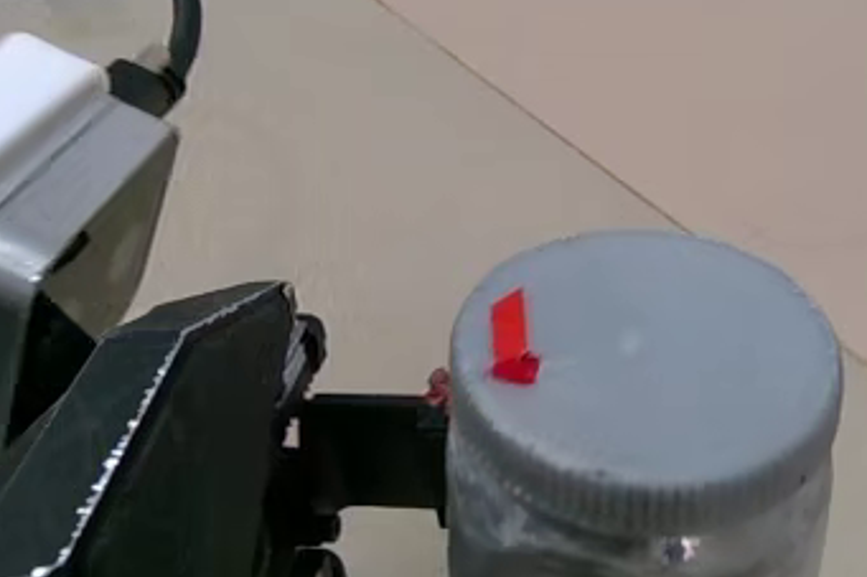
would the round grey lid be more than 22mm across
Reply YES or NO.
YES
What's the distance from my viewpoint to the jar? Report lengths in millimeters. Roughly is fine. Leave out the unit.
109
